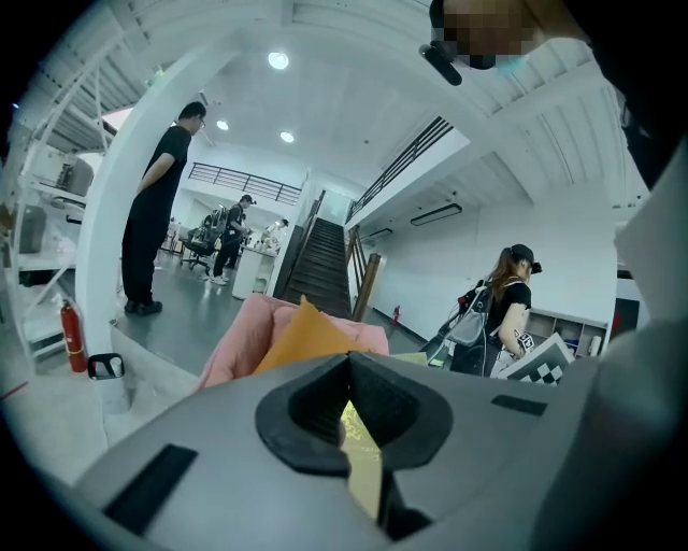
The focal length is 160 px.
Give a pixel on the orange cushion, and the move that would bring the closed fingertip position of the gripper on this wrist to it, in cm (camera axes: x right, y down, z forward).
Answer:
(306, 335), offset (-12.8, 13.6, 37.4)

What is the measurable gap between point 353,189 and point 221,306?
246.05 inches

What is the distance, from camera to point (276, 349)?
1.419 ft

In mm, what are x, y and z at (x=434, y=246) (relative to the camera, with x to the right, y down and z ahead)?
(1881, -579, 3156)

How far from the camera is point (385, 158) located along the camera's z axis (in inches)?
190.20

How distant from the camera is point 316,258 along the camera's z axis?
3.899 metres

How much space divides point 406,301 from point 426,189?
2.380 metres

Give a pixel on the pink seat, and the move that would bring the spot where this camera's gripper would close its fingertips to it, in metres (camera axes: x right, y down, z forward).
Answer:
(242, 335), offset (-0.363, 0.157, 0.380)

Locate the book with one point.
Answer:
(361, 452)

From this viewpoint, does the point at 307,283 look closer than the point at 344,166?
Yes

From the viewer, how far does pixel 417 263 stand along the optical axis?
357.0cm

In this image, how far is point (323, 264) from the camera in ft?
12.552

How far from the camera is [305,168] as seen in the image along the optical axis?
5.729 m

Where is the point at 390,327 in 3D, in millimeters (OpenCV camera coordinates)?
(989, 1161, 3388)

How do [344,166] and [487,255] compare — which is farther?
[344,166]

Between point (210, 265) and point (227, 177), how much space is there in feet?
13.793

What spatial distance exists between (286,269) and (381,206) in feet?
7.498

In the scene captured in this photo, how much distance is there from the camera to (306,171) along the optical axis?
573.6 cm

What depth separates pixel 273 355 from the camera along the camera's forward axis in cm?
41.7

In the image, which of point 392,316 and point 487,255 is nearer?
point 487,255
